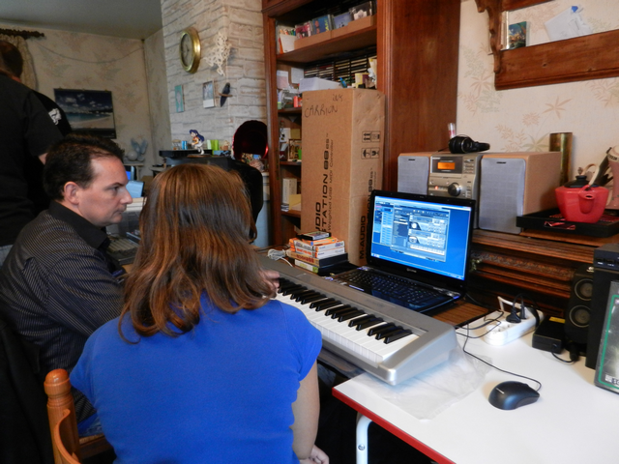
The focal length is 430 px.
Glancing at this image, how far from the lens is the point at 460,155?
1536 millimetres

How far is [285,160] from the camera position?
2.60m

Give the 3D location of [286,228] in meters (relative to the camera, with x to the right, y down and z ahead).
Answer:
(-0.14, -0.02, 2.65)

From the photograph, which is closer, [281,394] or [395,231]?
[281,394]

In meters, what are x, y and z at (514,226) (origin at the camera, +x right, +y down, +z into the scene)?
(0.67, -0.02, 1.42)

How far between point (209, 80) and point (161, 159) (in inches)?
139

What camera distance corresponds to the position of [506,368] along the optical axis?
41.8 inches

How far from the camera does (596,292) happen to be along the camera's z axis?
100 cm

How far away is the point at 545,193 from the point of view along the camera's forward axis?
1.48 m

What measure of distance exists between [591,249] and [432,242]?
0.44 metres

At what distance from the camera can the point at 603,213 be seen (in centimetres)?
132

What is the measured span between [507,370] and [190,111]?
3203mm

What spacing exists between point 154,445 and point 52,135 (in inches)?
60.1

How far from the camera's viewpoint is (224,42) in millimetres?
2852

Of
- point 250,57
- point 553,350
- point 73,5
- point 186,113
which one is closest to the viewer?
point 553,350

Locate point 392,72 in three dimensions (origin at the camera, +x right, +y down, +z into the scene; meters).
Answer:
(0.33, -0.65, 1.76)

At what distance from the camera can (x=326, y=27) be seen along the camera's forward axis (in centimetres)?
223

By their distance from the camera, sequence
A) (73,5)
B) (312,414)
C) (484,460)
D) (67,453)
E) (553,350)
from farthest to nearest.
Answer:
(73,5) → (553,350) → (312,414) → (484,460) → (67,453)

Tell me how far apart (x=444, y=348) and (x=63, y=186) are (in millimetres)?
1182

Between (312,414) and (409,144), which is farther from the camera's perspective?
(409,144)

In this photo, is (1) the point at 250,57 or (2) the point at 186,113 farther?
(2) the point at 186,113

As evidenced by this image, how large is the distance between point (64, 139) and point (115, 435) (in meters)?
1.03

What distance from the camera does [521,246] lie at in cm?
133
